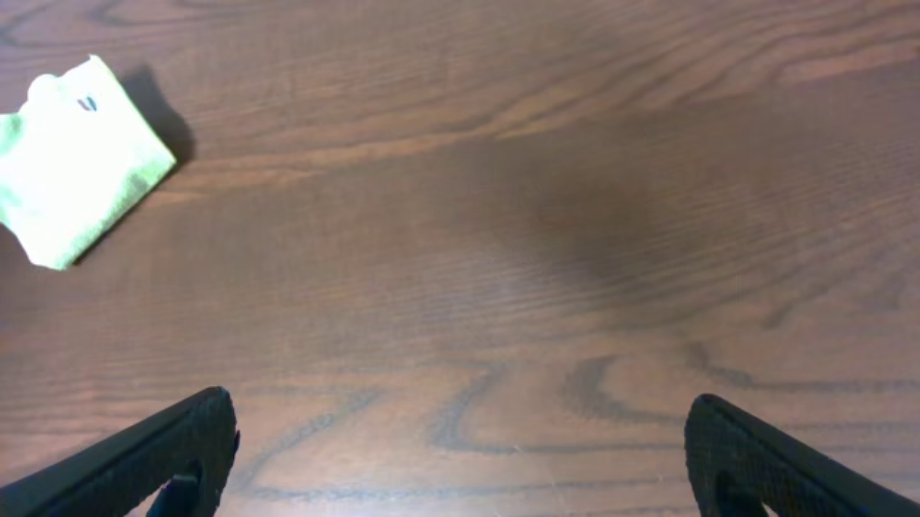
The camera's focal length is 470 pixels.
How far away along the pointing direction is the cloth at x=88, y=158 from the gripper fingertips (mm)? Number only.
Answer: 292
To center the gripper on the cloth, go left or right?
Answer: left
